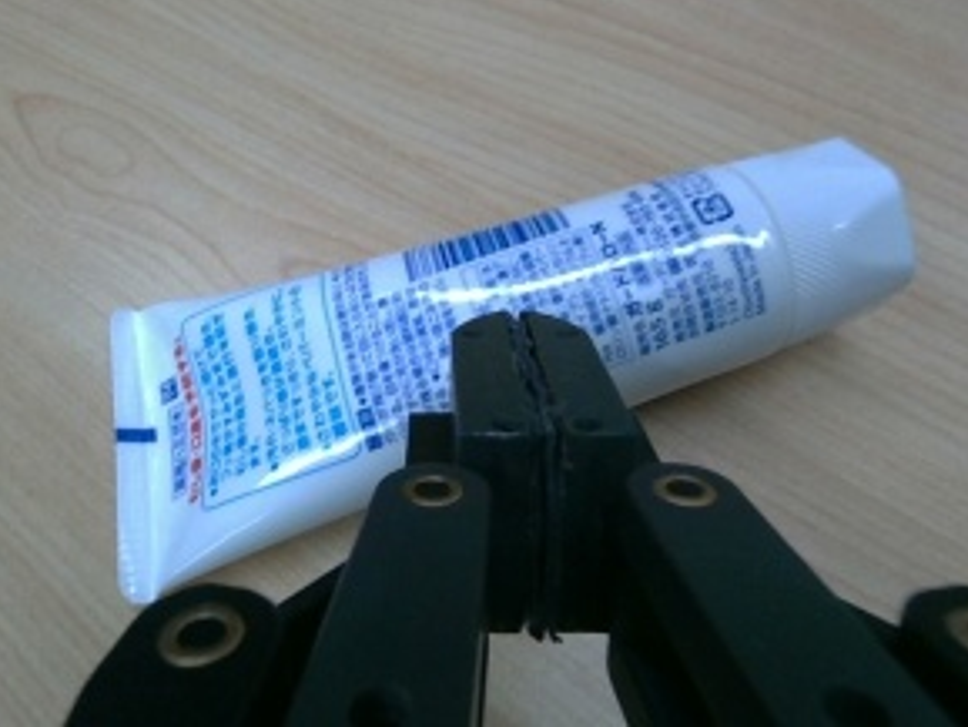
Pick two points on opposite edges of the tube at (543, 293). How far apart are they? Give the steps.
True size ~ 15.1 cm
Endpoints: (119, 463), (875, 161)
Size in the image = sqrt((875 - 119)**2 + (463 - 161)**2) = 814 px
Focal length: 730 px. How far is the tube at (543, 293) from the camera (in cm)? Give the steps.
Distance = focal length * true size / size in the image = 730 * 15.1 / 814 = 13.5 cm
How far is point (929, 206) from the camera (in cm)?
17.8
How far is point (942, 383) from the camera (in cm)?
15.5
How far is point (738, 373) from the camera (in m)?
0.157
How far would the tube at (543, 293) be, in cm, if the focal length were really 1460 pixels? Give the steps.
Distance = focal length * true size / size in the image = 1460 * 15.1 / 814 = 27.1 cm
